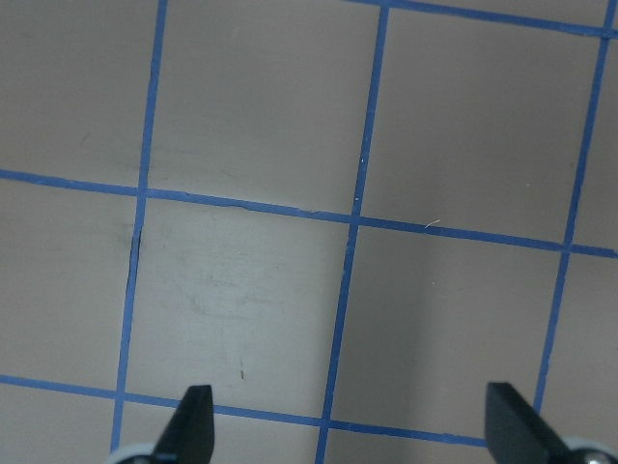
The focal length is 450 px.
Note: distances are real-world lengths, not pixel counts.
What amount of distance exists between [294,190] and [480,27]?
26.8cm

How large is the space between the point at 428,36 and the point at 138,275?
1.366 ft

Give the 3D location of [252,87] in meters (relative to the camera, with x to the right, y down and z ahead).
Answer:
(-0.067, -0.158, 0.490)

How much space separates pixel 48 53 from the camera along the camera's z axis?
1.602 ft

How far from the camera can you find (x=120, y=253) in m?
0.504

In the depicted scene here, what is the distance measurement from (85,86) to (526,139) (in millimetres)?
490

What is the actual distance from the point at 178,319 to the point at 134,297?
5.5cm

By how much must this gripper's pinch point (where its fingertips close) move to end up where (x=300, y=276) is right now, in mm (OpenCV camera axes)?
(-26, -7, 344)

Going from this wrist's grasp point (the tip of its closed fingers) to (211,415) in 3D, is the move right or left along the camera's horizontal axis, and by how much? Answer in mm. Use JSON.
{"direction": "left", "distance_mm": 45}

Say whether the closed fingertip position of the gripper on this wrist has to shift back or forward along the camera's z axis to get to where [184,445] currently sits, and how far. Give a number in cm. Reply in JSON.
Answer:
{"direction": "back", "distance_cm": 4.6}

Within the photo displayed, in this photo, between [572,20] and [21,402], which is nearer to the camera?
[572,20]

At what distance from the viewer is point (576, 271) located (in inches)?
19.80

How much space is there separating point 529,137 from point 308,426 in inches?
16.18

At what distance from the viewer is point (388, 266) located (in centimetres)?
50.3

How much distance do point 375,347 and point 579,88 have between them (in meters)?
0.365

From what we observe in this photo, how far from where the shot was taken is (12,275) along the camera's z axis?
0.506 meters

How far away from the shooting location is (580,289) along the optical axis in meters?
0.504

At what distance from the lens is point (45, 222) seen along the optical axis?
50.2 centimetres

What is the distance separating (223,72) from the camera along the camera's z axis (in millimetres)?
489

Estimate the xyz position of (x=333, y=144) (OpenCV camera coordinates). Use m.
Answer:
(0.023, -0.096, 0.494)

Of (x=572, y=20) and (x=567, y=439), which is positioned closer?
(x=572, y=20)

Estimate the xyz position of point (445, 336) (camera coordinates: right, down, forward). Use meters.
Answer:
(0.151, 0.120, 0.509)

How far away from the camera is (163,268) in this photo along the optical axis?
505 millimetres

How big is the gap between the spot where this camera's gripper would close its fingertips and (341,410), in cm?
38.5
